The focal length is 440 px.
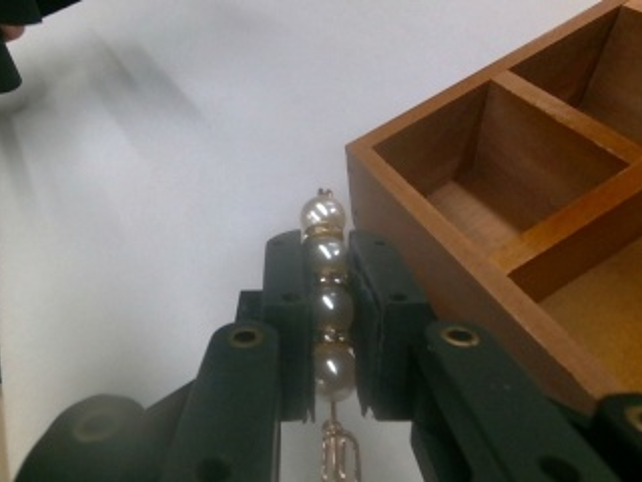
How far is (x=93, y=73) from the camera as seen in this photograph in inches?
11.92

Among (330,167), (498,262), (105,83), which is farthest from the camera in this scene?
(105,83)

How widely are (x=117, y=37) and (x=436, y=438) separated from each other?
14.50 inches

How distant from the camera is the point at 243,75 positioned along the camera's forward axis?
0.898ft

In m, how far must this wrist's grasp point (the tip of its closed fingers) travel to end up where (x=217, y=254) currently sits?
0.096

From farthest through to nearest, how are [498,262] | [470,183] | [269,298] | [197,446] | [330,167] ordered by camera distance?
1. [330,167]
2. [470,183]
3. [498,262]
4. [269,298]
5. [197,446]

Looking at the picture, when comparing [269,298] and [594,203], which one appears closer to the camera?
[269,298]

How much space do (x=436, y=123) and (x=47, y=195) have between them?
21.2cm

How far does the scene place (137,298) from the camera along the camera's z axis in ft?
0.619

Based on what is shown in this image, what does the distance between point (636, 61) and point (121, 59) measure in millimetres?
306

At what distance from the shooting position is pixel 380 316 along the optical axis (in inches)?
2.94

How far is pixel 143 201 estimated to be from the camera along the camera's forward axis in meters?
0.222

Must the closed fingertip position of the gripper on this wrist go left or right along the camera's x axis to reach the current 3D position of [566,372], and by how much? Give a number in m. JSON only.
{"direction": "right", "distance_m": 0.056}

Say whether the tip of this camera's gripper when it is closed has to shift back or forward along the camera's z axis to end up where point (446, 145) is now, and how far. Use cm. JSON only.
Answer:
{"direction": "forward", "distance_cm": 6.2}

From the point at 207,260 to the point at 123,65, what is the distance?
7.73 inches

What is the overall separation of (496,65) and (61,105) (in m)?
0.274

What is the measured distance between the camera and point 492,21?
266 mm

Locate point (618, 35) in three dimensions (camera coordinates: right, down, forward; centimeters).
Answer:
(11.7, -8.1, 18.1)

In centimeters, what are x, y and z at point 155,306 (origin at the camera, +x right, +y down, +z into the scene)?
(-7.3, 2.9, 18.5)

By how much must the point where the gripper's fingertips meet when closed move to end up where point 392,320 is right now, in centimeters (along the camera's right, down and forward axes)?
(1.2, 0.5, -3.8)

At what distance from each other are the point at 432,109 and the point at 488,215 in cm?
5.4

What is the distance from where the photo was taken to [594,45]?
0.603 feet

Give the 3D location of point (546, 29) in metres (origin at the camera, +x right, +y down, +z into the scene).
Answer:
(0.126, -0.119, 0.254)

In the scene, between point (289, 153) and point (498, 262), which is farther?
point (289, 153)

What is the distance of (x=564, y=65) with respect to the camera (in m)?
0.182

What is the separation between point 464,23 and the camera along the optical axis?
0.269m

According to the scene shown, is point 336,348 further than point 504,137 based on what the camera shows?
No
